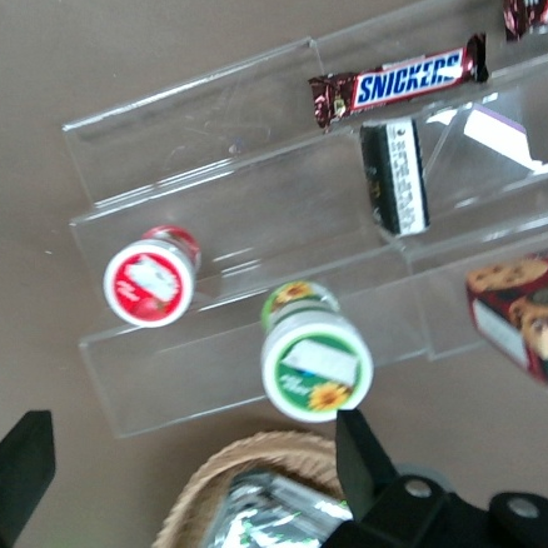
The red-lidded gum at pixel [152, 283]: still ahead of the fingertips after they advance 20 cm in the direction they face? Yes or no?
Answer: No
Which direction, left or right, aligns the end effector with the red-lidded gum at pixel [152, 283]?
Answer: Left
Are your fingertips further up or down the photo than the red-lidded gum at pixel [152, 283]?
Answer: Down
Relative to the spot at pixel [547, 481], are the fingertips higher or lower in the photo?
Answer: Higher
